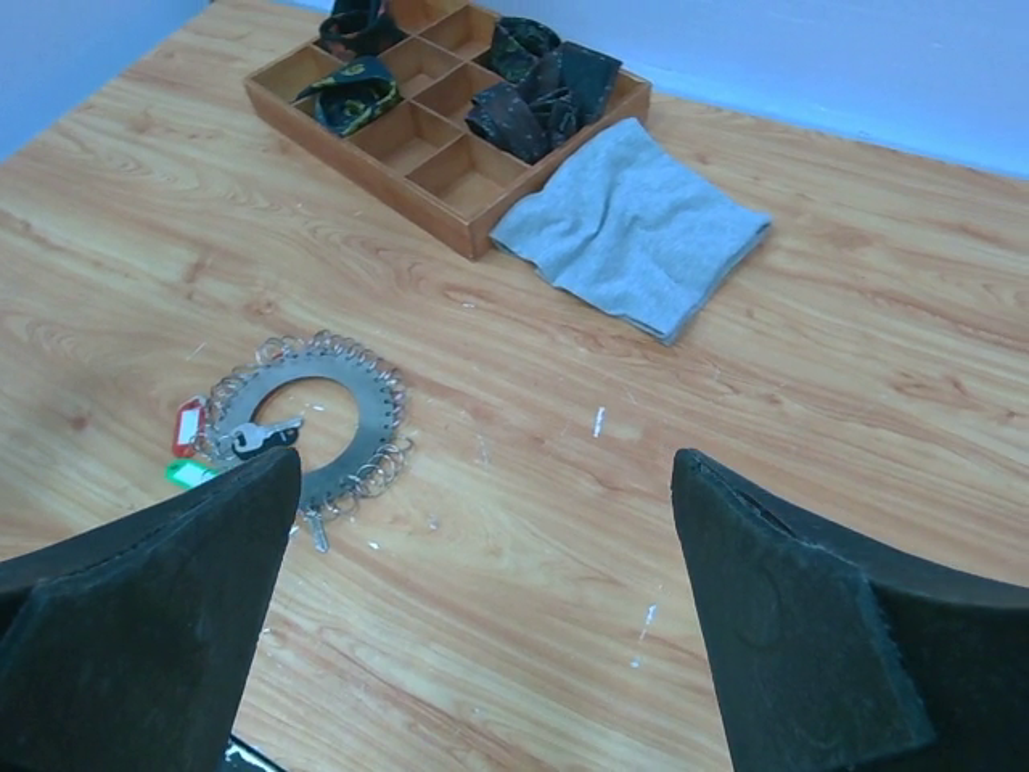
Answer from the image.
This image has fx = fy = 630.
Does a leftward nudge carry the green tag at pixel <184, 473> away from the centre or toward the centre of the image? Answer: Away from the centre
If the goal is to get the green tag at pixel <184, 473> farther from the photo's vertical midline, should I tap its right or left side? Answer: Right
